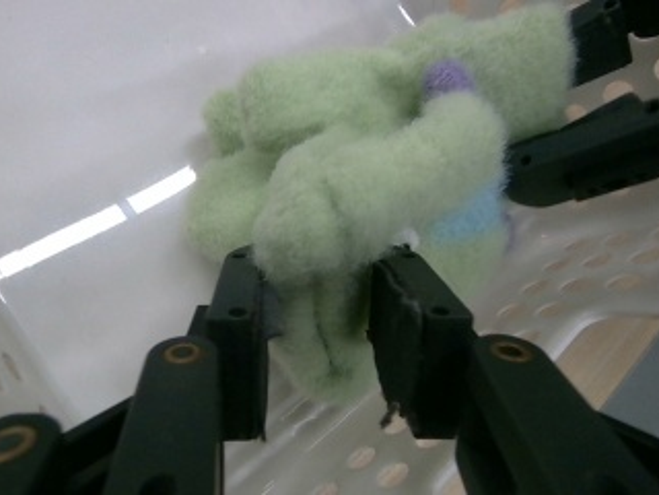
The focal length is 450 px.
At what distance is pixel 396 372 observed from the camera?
3.06 inches

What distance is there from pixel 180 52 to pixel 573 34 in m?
0.123

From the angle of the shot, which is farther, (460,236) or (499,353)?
(460,236)

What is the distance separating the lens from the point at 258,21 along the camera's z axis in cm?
16.8

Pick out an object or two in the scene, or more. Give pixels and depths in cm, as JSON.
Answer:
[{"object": "plush toy", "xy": [344, 145], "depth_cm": 9.0}]

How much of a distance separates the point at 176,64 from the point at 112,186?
0.163ft

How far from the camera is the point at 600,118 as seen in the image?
4.77 inches

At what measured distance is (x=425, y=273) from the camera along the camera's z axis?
0.084 metres

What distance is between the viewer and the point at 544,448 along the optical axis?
5.0 centimetres

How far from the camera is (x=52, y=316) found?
12.4cm

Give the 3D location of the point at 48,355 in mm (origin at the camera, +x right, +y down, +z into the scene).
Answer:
(-82, 31, 122)

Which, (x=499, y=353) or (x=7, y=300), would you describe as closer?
(x=499, y=353)

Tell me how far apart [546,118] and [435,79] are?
42 mm

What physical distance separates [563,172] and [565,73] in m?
0.025

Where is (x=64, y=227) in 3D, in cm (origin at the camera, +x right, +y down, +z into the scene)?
(-8.1, -0.6, 13.0)

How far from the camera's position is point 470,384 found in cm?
6.5

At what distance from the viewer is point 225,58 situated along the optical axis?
0.160m

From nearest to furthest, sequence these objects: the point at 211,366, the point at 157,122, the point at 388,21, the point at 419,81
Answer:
the point at 211,366 < the point at 419,81 < the point at 157,122 < the point at 388,21
